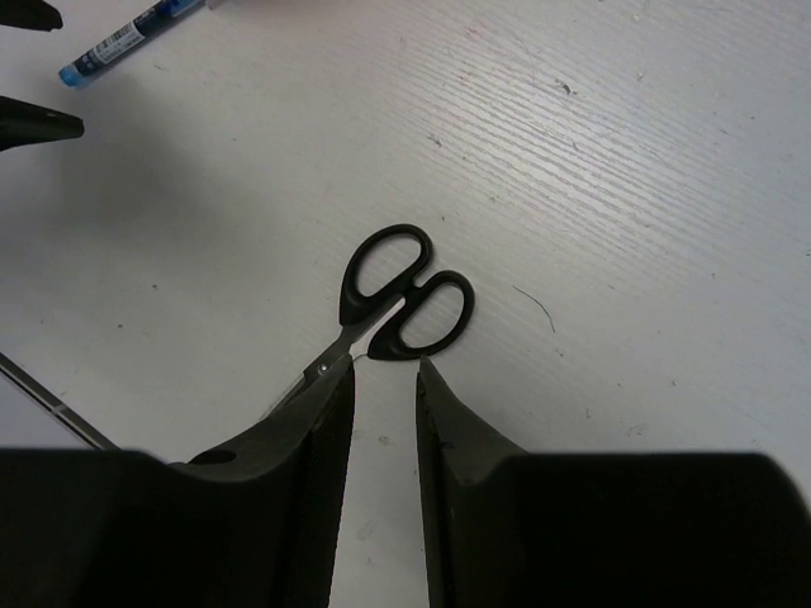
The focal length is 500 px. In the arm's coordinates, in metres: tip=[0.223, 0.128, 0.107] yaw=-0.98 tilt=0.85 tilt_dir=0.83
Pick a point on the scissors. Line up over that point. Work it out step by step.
Scissors: at (361, 310)
Going straight down, the gripper lands at: (442, 334)
Offset right in the image ≈ -0.040 m
Offset up in the image ≈ 0.010 m
Image right, in the arm's axes = (cos(yaw), sin(yaw)) = (cos(-0.98), sin(-0.98)) = (0.557, -0.830)
Image up, in the arm's axes = (-sin(yaw), cos(yaw)) = (0.830, 0.557)
Move = offset right × image right + offset up × image up = -0.040 × (0.557, -0.830) + 0.010 × (0.830, 0.557) = (-0.014, 0.039) m
New position = tip + move = (0.223, 0.128) + (-0.014, 0.039) = (0.209, 0.167) m
Distance to move = √((-0.014)² + 0.039²) = 0.041 m
Already lined up (within 0.02 m)? 0.041 ≥ 0.02, so no
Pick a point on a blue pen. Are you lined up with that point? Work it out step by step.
Blue pen: at (77, 75)
Going straight down, the gripper lands at: (442, 334)
Offset right in the image ≈ -0.211 m
Offset up in the image ≈ 0.139 m
Image right, in the arm's axes = (cos(yaw), sin(yaw)) = (cos(-0.98), sin(-0.98)) = (0.557, -0.830)
Image up, in the arm's axes = (-sin(yaw), cos(yaw)) = (0.830, 0.557)
Move = offset right × image right + offset up × image up = -0.211 × (0.557, -0.830) + 0.139 × (0.830, 0.557) = (-0.002, 0.253) m
New position = tip + move = (0.223, 0.128) + (-0.002, 0.253) = (0.221, 0.381) m
Distance to move = √((-0.002)² + 0.253²) = 0.253 m
Lined up (within 0.02 m)? 0.253 ≥ 0.02, so no
